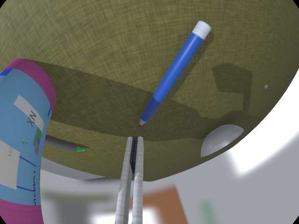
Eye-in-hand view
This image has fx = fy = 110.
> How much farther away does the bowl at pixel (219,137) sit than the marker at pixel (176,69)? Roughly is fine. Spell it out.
Five inches.
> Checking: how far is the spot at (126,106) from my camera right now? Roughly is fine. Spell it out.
Five inches.
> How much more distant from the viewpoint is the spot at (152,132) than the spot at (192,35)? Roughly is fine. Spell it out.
Four inches.
